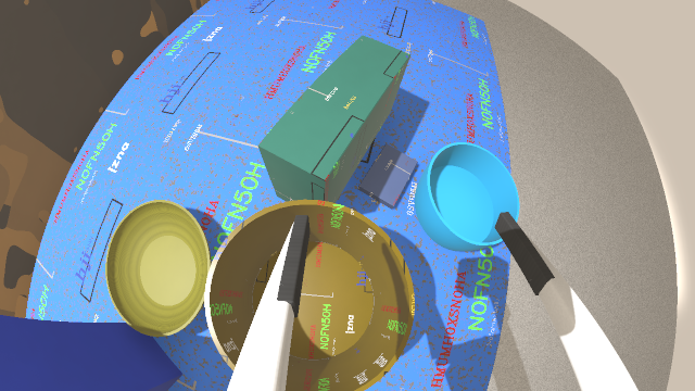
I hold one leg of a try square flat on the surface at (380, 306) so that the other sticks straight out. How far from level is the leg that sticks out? 3 deg
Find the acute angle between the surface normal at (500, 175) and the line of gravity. 88 deg
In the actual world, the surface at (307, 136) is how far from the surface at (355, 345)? 19.8 cm
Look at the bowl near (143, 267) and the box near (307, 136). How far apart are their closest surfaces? 8.6 cm
